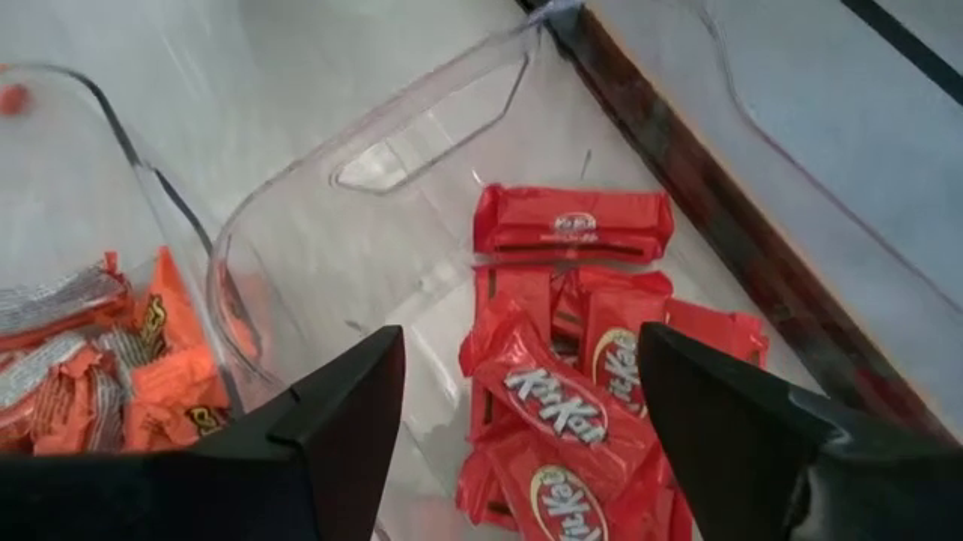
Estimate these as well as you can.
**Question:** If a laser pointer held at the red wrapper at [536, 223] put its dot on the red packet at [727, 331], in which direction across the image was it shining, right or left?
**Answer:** right

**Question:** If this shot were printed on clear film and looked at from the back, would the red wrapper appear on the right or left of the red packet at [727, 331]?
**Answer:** right

